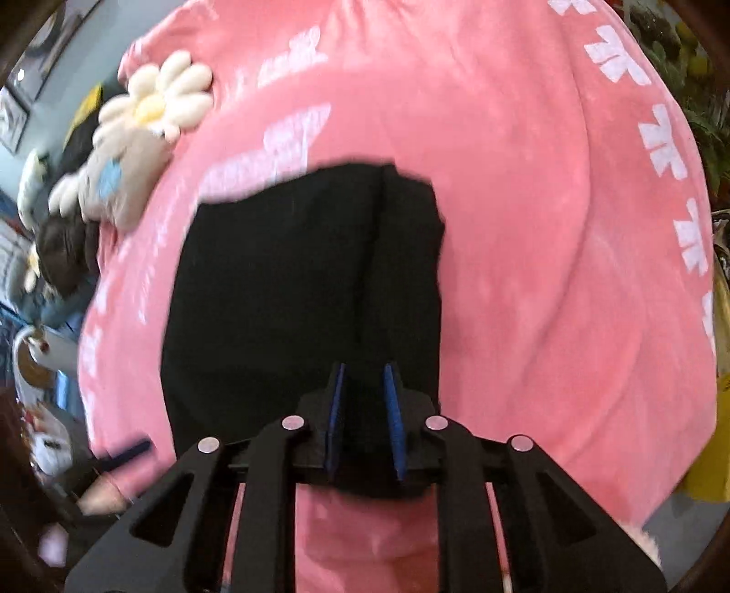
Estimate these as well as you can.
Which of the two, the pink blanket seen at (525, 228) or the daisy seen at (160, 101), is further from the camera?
The daisy
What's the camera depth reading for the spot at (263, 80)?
Approximately 573 millimeters
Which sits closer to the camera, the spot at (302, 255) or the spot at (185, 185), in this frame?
The spot at (302, 255)
